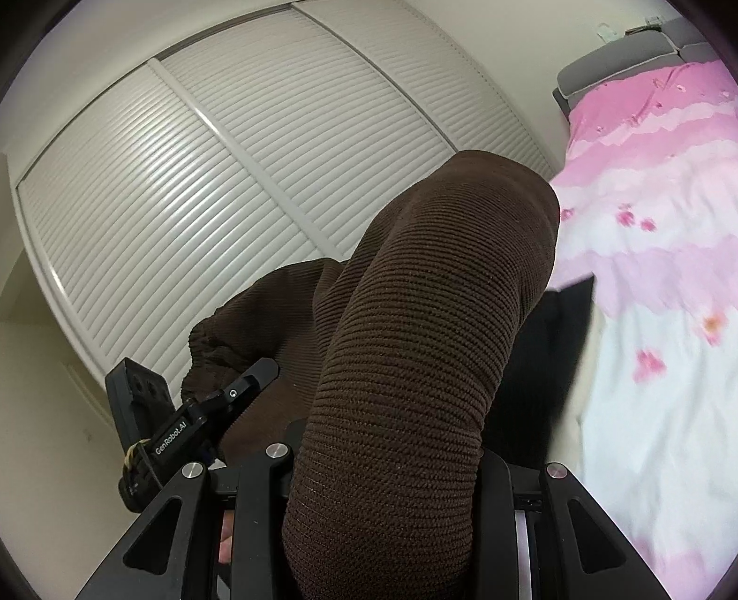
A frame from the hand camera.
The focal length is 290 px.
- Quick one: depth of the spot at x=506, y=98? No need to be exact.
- 156 cm
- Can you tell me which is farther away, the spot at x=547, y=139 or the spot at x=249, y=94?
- the spot at x=547, y=139
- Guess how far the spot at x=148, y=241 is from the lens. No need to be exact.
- 76 cm
